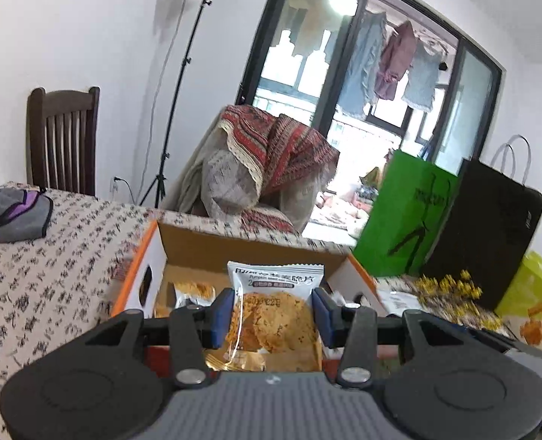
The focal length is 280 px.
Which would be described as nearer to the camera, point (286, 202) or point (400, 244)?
point (400, 244)

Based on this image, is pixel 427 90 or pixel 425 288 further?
pixel 427 90

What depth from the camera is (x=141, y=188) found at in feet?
5.532

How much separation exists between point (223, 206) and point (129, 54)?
0.932 m

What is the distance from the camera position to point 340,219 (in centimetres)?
319.8

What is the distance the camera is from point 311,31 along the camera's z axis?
2.289 m

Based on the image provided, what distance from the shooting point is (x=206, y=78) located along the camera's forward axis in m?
1.540

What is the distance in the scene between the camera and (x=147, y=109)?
157.6cm

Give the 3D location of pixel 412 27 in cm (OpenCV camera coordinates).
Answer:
(151.1, -208.4, 221.8)

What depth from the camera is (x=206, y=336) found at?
0.092 m

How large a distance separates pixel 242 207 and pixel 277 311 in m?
0.925

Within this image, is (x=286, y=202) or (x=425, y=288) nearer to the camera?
(x=425, y=288)

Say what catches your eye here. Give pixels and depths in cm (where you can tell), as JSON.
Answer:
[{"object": "clear cookie packet", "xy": [275, 313]}, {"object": "open cardboard box", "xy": [153, 261], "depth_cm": 36.0}]

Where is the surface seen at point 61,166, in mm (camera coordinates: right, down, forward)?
(-693, -179, 733)

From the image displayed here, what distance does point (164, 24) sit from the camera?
51.34 inches

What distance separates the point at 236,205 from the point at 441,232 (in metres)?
0.709

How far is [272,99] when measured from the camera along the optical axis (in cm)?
267.4

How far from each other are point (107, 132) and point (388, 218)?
127.5 centimetres
